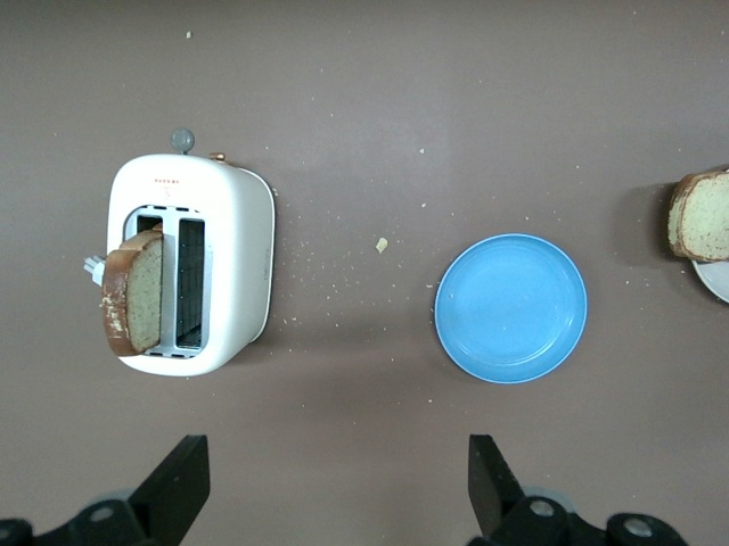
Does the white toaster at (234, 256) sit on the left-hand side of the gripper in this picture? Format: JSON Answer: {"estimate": true}
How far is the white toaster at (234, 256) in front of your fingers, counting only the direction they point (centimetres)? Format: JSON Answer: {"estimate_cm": 27.2}
